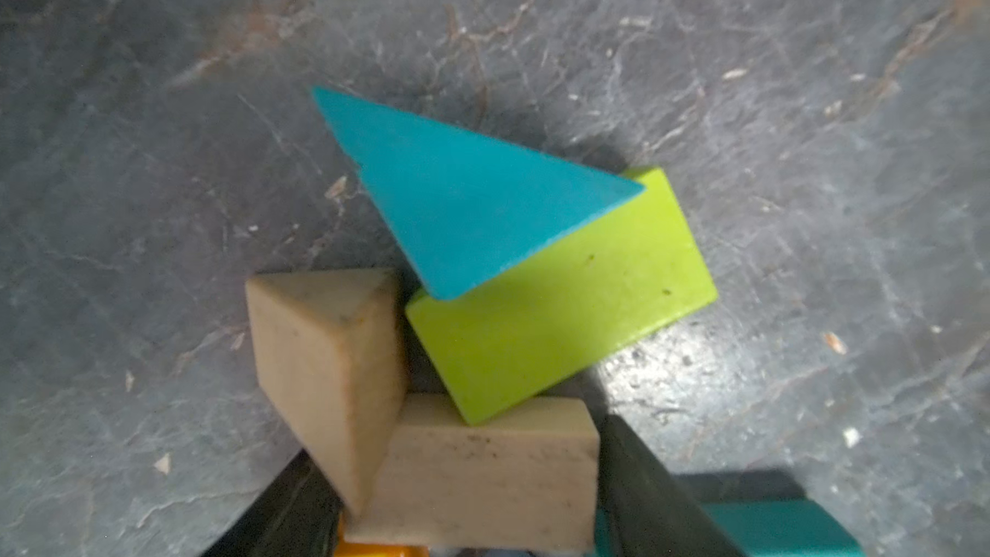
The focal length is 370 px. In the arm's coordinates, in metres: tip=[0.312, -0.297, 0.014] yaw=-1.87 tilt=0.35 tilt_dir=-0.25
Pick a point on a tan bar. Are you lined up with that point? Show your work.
Tan bar: pixel (484, 482)
Where the gripper would land: (469, 444)
Error right in the picture ≈ 0.003 m
Error up in the picture ≈ 0.000 m
Picture right, in the arm's axes = (cos(yaw), sin(yaw)) = (cos(-1.87), sin(-1.87)) = (-0.295, -0.956)
Picture up, in the arm's axes = (-sin(yaw), cos(yaw)) = (0.956, -0.295)
Move = error right · picture right + error up · picture up = 0.003 · (-0.295, -0.956) + 0.000 · (0.956, -0.295) = (-0.001, -0.003) m
Goal = tip + move = (0.312, -0.297) + (-0.001, -0.003) = (0.311, -0.300) m
Distance to move = √((-0.001)² + (-0.003)²) = 0.003 m
Lined up (within 0.02 m)? 0.003 < 0.02, so yes
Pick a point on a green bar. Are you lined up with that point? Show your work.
Green bar: pixel (564, 311)
Where the gripper would land: (469, 444)
Error right in the picture ≈ 0.020 m
Error up in the picture ≈ 0.039 m
Picture right, in the arm's axes = (cos(yaw), sin(yaw)) = (cos(-1.87), sin(-1.87)) = (-0.295, -0.956)
Picture up, in the arm's axes = (-sin(yaw), cos(yaw)) = (0.956, -0.295)
Move = error right · picture right + error up · picture up = 0.020 · (-0.295, -0.956) + 0.039 · (0.956, -0.295) = (0.031, -0.031) m
Goal = tip + move = (0.312, -0.297) + (0.031, -0.031) = (0.343, -0.328) m
Distance to move = √(0.031² + (-0.031)²) = 0.044 m
Lined up (within 0.02 m)? 0.044 ≥ 0.02, so no
